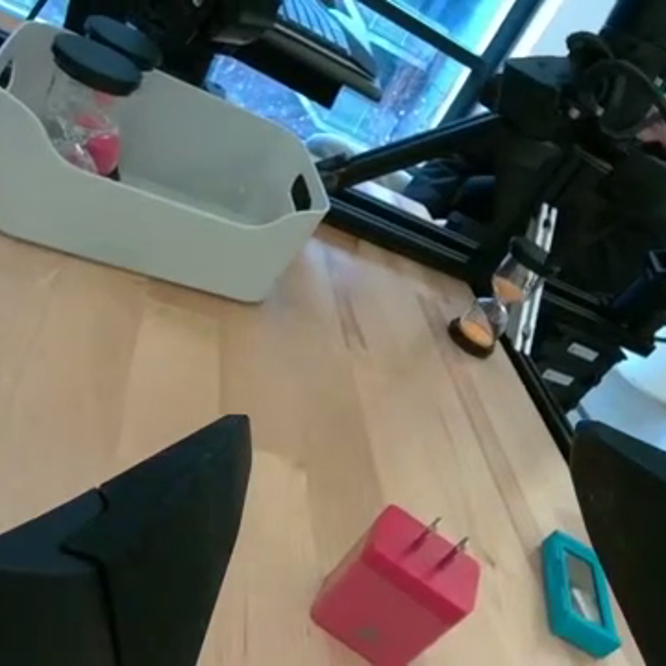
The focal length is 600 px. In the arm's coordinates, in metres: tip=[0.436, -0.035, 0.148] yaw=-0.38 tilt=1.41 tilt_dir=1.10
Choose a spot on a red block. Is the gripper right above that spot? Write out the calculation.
Red block: pixel (393, 583)
Spot straight below the gripper: below the picture
Error right in the picture: about 0.063 m
Error up in the picture: about 0.064 m
Picture right, in the arm's axes = (cos(yaw), sin(yaw)) = (cos(-0.38), sin(-0.38)) = (0.929, -0.371)
Picture up, in the arm's axes = (-sin(yaw), cos(yaw)) = (0.371, 0.929)
Move = error right * picture right + error up * picture up = 0.063 * (0.929, -0.371) + 0.064 * (0.371, 0.929) = (0.082, 0.036) m
New position = tip + move = (0.436, -0.035) + (0.082, 0.036) = (0.518, 0.001) m
Length of the move = sqrt(0.082^2 + 0.036^2) = 0.090 m
Lined up (within 0.02 m)? 0.090 >= 0.02, so no
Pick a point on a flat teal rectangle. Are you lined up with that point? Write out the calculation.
Flat teal rectangle: pixel (576, 592)
Spot straight below the gripper: below the picture
Error right in the picture: about 0.203 m
Error up in the picture: about 0.128 m
Picture right, in the arm's axes = (cos(yaw), sin(yaw)) = (cos(-0.38), sin(-0.38)) = (0.929, -0.371)
Picture up, in the arm's axes = (-sin(yaw), cos(yaw)) = (0.371, 0.929)
Move = error right * picture right + error up * picture up = 0.203 * (0.929, -0.371) + 0.128 * (0.371, 0.929) = (0.236, 0.044) m
New position = tip + move = (0.436, -0.035) + (0.236, 0.044) = (0.672, 0.009) m
Length of the move = sqrt(0.236^2 + 0.044^2) = 0.240 m
Lined up (within 0.02 m)? 0.240 >= 0.02, so no
